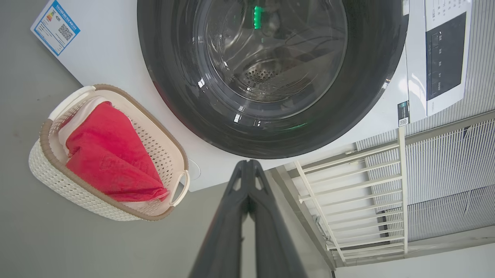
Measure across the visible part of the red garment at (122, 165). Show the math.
Real size ~ 23.2 cm
Endpoints: (79, 125), (157, 198)
Size in the image = sqrt((157 - 79)**2 + (198 - 125)**2) = 107 px
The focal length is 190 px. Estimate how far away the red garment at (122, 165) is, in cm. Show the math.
Distance from the camera = focal length * real size / size in the image = 190 * 23.2 / 107 = 41.2 cm
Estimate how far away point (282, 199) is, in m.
1.691
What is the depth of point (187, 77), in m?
0.438
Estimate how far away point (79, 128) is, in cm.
38.1
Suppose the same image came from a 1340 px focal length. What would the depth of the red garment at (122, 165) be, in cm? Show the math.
Distance from the camera = focal length * real size / size in the image = 1340 * 23.2 / 107 = 290.5 cm
